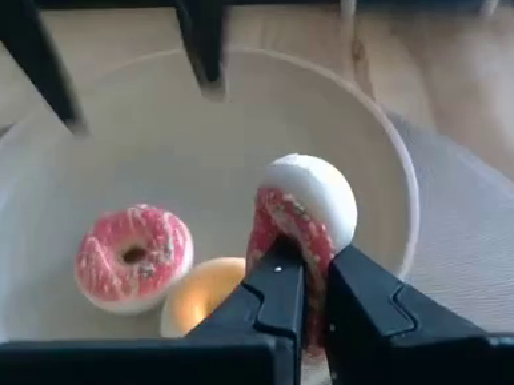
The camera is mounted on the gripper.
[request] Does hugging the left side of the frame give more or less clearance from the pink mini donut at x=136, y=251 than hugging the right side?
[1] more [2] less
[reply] 2
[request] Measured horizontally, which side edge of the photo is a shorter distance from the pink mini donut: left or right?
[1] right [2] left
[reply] 2
